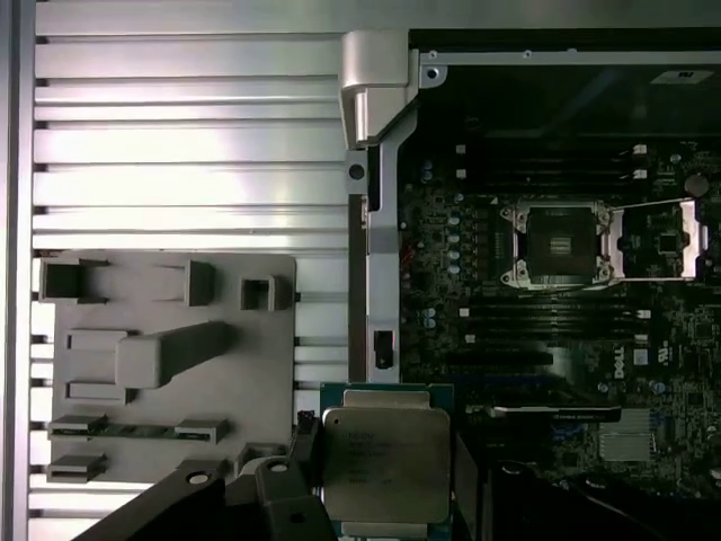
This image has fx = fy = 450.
1. closer to camera: the point at <302, 400> or the point at <404, 404>?
point at <404, 404>
2. Depth-wise, which is further back, the point at <149, 100> or the point at <495, 404>?
point at <149, 100>
3. does the point at <98, 245> exceed 20cm in distance from the camera
True or false?
true
4. From this vantage point, how far off is the point at <316, 432> (cm)?
14.0
5. Looking at this photo, what's the depth of the point at <379, 491> (cm)?
14.8
